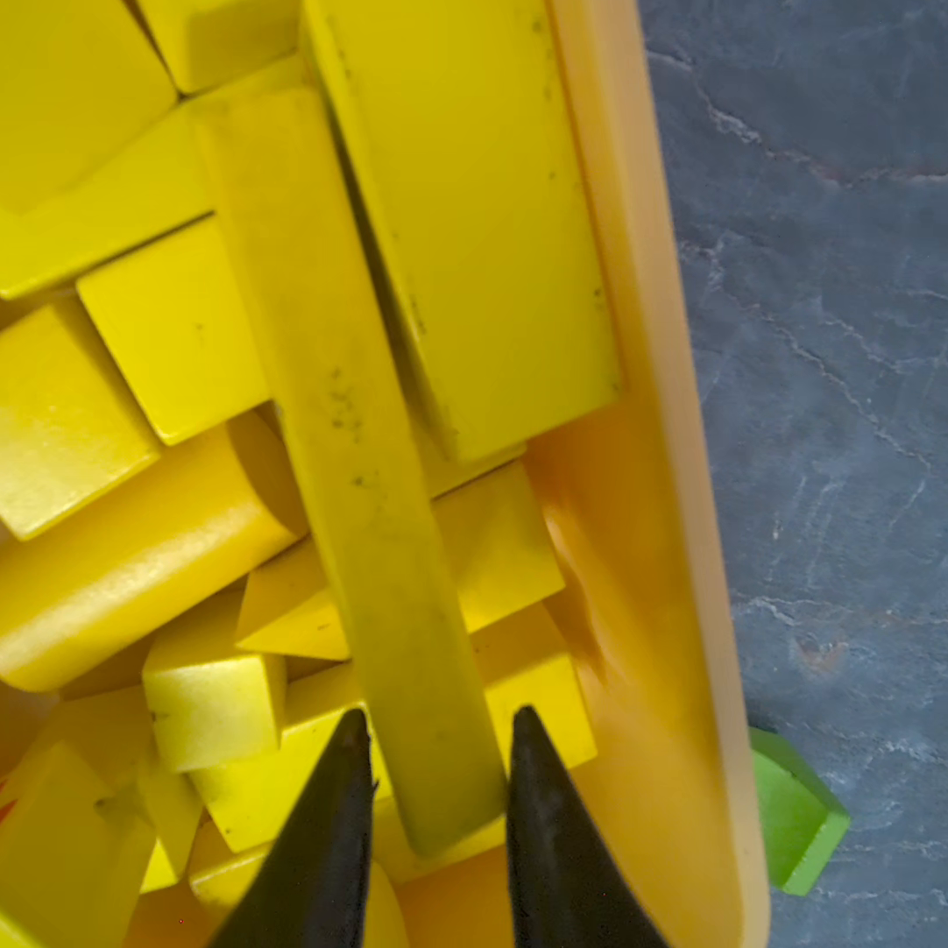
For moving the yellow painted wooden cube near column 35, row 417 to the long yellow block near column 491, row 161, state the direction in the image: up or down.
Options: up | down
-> up
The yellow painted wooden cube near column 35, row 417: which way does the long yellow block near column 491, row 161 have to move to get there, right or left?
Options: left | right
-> left
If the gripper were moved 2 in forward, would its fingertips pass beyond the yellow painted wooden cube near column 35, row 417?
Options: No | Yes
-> Yes
